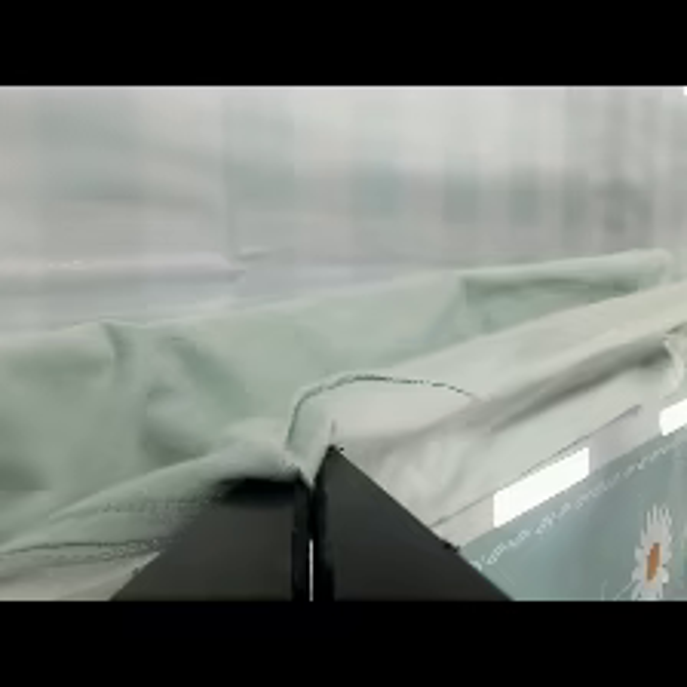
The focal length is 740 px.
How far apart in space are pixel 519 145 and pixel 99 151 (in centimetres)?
30.1

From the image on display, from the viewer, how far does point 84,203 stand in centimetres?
24.9

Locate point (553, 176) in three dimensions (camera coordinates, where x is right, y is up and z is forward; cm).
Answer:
(15.9, 12.2, 50.2)

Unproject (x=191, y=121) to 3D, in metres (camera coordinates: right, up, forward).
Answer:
(-0.049, 0.089, 0.281)

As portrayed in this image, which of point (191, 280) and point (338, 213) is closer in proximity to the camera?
point (191, 280)

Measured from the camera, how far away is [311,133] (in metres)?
0.328

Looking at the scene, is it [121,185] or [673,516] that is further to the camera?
[673,516]

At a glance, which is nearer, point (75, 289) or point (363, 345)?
point (75, 289)

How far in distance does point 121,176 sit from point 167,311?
5.1 centimetres

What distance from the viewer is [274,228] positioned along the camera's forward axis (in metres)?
0.315

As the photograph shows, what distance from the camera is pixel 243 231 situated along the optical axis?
0.990 ft

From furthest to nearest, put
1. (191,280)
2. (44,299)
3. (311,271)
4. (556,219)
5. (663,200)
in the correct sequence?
(663,200) → (556,219) → (311,271) → (191,280) → (44,299)

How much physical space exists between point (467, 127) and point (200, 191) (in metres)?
0.200

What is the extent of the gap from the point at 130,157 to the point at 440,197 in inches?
7.70

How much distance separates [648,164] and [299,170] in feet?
1.407

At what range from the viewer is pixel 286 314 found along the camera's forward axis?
0.321 meters

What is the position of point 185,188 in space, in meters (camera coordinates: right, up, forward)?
(-0.051, 0.063, 0.279)

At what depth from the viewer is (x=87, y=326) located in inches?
9.81

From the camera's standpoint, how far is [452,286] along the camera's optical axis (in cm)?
41.6

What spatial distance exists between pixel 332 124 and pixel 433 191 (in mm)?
85

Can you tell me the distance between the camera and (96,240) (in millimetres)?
253

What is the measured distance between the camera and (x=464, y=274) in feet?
1.392

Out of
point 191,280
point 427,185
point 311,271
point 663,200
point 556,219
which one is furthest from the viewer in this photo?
point 663,200
